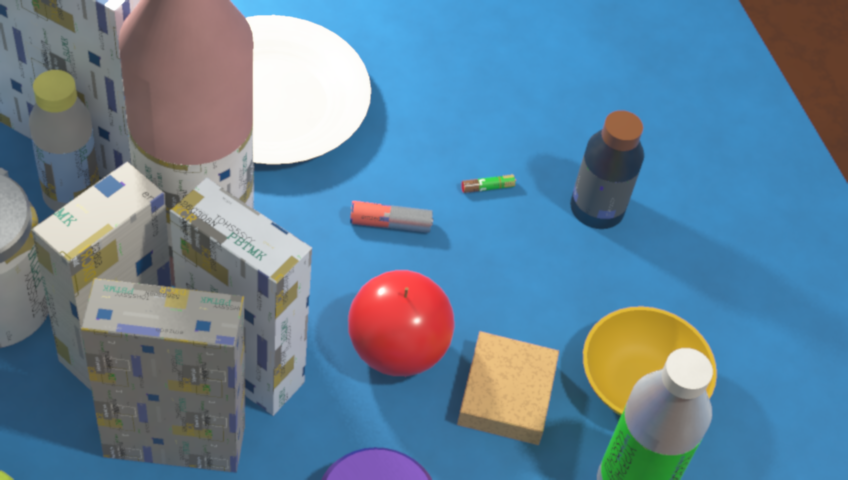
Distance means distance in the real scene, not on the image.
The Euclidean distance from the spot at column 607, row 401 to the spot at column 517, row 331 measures 10.1 cm.
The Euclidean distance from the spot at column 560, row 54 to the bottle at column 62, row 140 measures 46.1 cm.
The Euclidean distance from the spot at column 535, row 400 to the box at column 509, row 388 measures 2.1 cm.
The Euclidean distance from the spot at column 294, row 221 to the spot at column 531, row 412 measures 25.4 cm.
